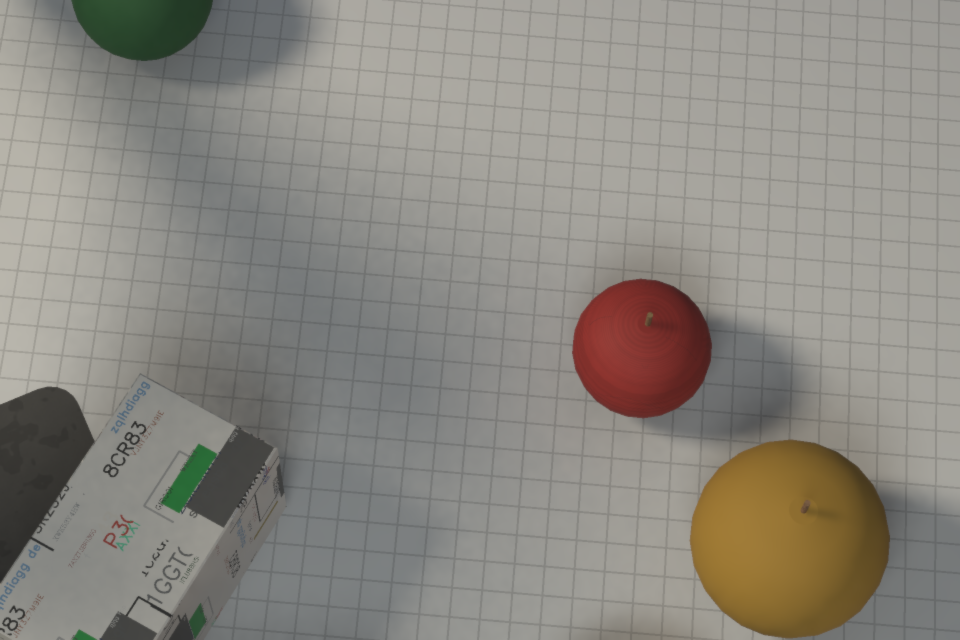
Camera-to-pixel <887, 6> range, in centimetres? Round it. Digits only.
115
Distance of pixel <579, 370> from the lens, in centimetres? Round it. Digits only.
104
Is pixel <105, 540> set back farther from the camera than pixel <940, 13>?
no
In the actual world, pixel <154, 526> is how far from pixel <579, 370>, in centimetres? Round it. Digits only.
20
